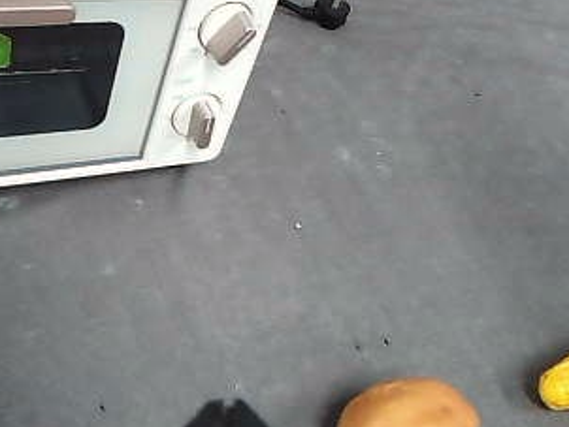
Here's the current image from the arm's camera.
how far between the surface at column 373, row 27 and the surface at column 343, row 140
In centimeters, please.
18.4 cm
From where the camera stands, is the surface at column 373, row 27 or the surface at column 27, row 362 closer?
the surface at column 27, row 362
Give me the range from the camera to the surface at column 558, row 414. In centimeters, please.
62.3 cm
Let me know how far beyond the surface at column 16, row 405 the surface at column 225, row 234 sits along the viewing direction. In centimeters, please.
14.2 cm
Say which is nearer to the lens: the surface at column 368, row 23 or the surface at column 343, row 140.
the surface at column 343, row 140
How far is it from the surface at column 225, row 234 over to the surface at column 368, row 23, in centimeters?
34.8 cm
